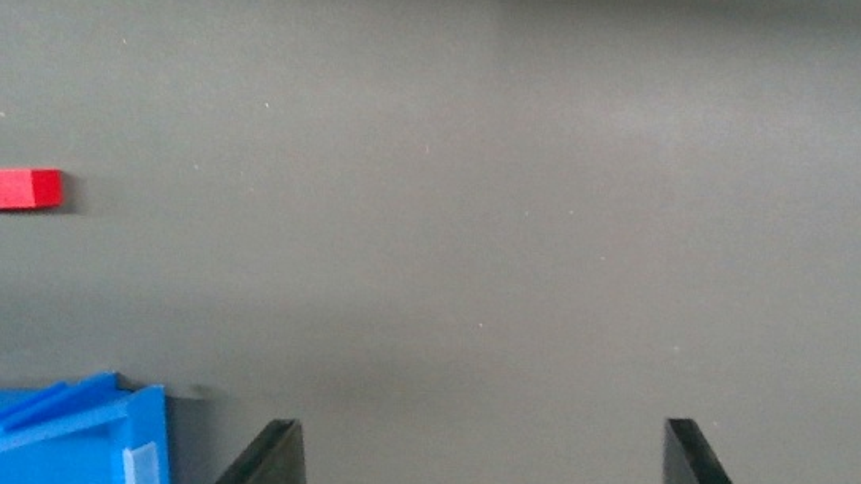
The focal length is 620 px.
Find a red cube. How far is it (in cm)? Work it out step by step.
Position in the image: (26, 189)
Opposite edges: (31, 169), (31, 208)
Size in pixels = 208 - 169 = 39 px
Actual size ≈ 3.7 cm
Depth = focal length · actual size / size in pixels = 620 · 3.7 / 39 = 58.8 cm
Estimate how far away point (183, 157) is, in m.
0.589
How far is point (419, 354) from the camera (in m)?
0.601
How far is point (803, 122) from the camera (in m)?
0.573
